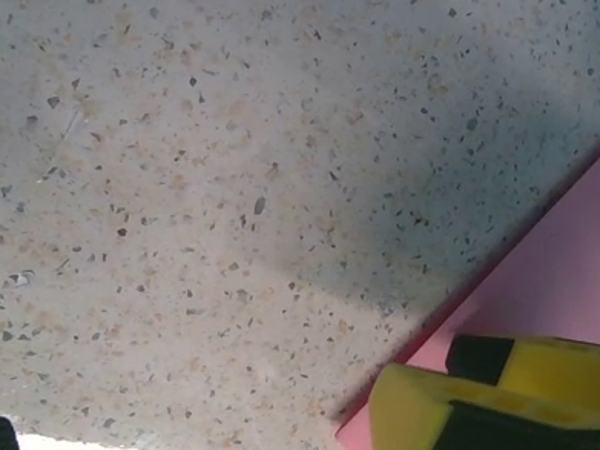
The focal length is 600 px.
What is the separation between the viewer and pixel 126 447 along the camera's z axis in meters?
0.179

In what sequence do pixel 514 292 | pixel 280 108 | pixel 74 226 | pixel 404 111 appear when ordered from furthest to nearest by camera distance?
pixel 514 292, pixel 404 111, pixel 280 108, pixel 74 226

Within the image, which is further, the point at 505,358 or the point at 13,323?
the point at 505,358

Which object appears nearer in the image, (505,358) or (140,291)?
(140,291)

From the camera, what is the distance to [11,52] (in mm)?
142

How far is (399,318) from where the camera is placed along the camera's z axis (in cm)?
21.7

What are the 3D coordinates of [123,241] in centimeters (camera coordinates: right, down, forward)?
(-4.9, 0.5, 16.5)

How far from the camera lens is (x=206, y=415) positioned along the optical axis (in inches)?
7.43

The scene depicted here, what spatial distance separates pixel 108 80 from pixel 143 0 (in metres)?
0.022

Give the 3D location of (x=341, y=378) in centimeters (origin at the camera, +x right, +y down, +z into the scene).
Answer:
(1.5, 5.4, 21.1)

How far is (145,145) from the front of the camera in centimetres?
16.2

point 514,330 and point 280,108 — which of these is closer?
point 280,108

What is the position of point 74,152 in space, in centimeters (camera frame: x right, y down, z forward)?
(-5.8, -1.9, 15.4)

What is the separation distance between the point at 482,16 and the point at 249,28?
0.087 meters

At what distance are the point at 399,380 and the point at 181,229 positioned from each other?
0.074 meters

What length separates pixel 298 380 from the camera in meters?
0.202

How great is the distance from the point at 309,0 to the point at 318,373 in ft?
0.396

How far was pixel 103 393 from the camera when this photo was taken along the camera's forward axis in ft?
0.563

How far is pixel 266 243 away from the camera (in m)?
0.185

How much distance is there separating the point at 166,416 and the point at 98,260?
0.180ft

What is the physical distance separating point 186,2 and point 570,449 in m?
0.140

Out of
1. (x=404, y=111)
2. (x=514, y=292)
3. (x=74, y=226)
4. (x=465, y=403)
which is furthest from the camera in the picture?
(x=514, y=292)

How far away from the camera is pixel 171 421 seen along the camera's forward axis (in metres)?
0.184
